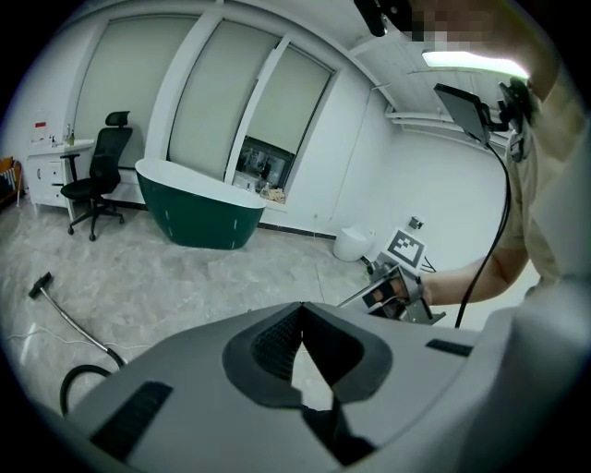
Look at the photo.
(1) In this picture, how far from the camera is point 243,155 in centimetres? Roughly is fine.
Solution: 160
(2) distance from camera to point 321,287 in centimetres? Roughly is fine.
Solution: 142
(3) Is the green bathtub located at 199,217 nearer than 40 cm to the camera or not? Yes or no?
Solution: No
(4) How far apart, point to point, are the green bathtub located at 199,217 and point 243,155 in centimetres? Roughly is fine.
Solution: 109
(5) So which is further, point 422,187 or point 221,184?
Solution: point 422,187
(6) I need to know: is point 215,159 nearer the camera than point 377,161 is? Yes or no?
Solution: Yes
